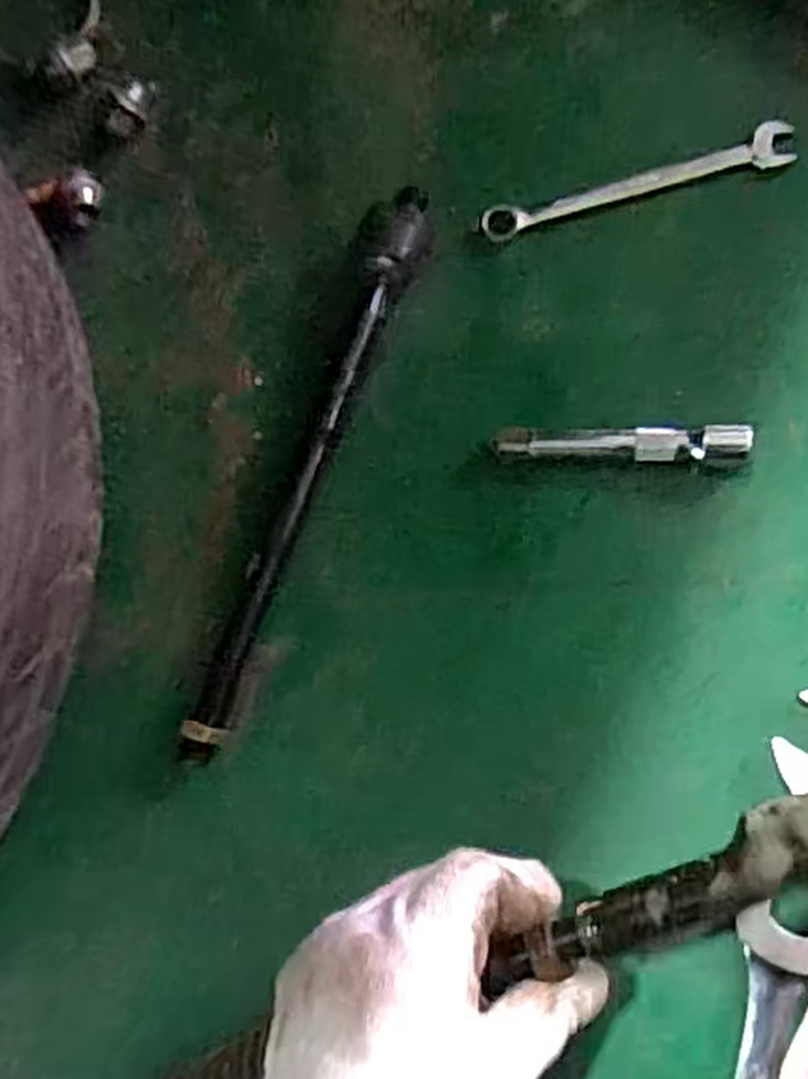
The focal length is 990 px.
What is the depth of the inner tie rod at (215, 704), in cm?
48.6
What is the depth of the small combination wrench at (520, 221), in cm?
51.2
